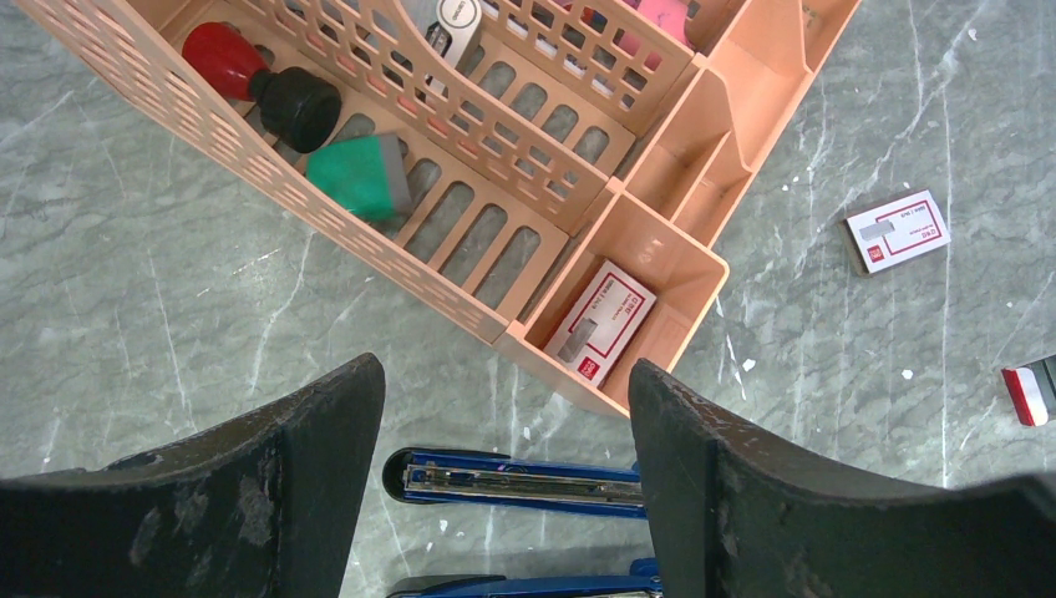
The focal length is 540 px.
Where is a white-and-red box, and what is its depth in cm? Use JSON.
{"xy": [610, 310], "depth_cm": 30.8}
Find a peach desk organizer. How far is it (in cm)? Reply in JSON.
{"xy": [742, 67], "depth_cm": 33.4}
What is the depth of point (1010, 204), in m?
0.381
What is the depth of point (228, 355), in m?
0.291
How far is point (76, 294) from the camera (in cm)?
28.4
